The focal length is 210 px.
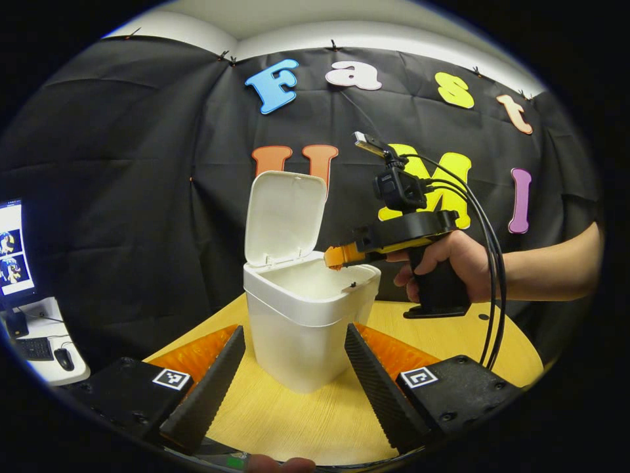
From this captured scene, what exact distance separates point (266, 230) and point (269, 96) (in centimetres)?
70.8

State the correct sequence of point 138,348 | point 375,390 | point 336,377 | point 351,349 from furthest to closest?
point 138,348
point 336,377
point 351,349
point 375,390

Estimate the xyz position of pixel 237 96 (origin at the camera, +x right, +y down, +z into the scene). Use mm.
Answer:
(-312, -687, 663)

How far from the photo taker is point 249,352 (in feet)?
1.354

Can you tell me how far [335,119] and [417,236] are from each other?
0.674 metres

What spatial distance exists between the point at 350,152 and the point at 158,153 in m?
0.705

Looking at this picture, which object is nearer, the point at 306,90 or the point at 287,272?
the point at 287,272

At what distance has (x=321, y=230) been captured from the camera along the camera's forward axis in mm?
694

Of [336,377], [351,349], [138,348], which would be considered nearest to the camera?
[351,349]

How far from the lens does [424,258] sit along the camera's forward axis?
0.610 feet

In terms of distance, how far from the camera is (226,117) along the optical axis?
0.674 meters

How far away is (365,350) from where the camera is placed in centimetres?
10.2

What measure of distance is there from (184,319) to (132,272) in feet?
1.133

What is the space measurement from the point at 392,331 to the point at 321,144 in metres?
0.716

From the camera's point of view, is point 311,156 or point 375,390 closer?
point 375,390

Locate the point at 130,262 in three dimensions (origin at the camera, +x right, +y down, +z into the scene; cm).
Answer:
(-66.9, 10.3, 53.9)

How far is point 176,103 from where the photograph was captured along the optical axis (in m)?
0.549

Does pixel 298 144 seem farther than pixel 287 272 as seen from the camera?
Yes

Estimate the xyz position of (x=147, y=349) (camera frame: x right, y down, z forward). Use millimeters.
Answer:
(-719, 561, 565)

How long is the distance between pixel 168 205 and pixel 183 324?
0.599 meters

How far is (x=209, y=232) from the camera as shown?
76.6 centimetres

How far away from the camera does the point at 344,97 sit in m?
0.616

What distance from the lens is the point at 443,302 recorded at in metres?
0.169
